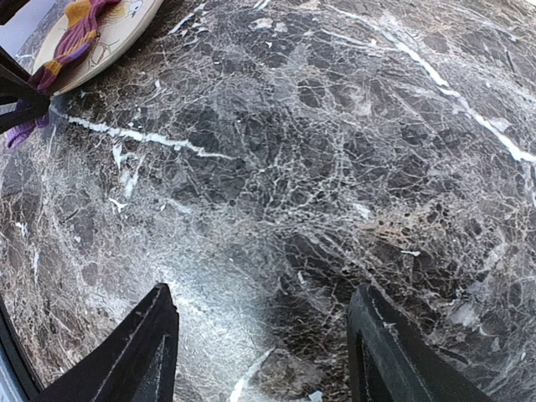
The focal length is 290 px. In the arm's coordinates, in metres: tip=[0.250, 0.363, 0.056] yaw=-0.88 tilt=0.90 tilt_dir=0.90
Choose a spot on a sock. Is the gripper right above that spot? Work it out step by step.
Sock: pixel (71, 38)
Going straight down, the gripper lands at: (291, 295)
Gap right in the image ≈ -0.209 m
Gap up in the image ≈ 0.227 m
Image right, in the arm's axes = (cos(yaw), sin(yaw)) = (cos(-0.88), sin(-0.88)) = (0.637, -0.771)
Image up, in the arm's axes = (-sin(yaw), cos(yaw)) = (0.771, 0.637)
Move = gap right * image right + gap up * image up = -0.209 * (0.637, -0.771) + 0.227 * (0.771, 0.637) = (0.042, 0.306) m
New position = tip + move = (0.250, 0.363) + (0.042, 0.306) = (0.292, 0.669) m
Length of the move = sqrt(0.042^2 + 0.306^2) = 0.309 m
Lined up (within 0.02 m)? 0.309 >= 0.02, so no
